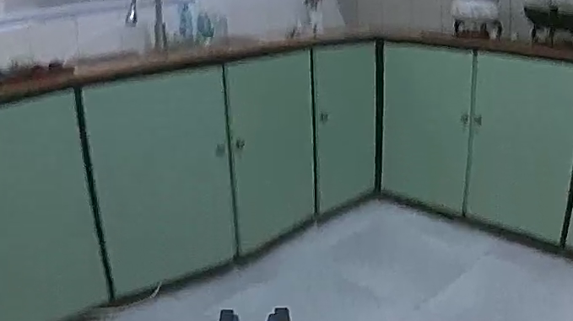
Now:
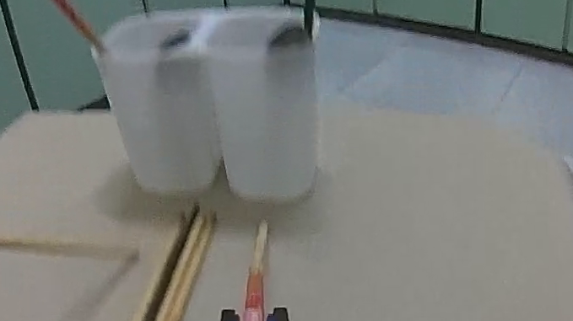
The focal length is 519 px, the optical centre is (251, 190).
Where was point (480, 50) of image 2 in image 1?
[563, 266]
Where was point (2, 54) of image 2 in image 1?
[82, 225]
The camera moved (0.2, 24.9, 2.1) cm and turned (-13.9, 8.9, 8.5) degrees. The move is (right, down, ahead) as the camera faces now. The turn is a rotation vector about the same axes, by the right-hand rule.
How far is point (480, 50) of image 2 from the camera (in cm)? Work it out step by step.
Match in image 1: (563, 266)
Lens distortion: too large to triangulate
Depth by eye ≈ 185.1 cm
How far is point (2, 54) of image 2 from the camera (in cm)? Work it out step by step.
Match in image 1: (82, 225)
Lens distortion: too large to triangulate
Depth by eye ≈ 136.2 cm
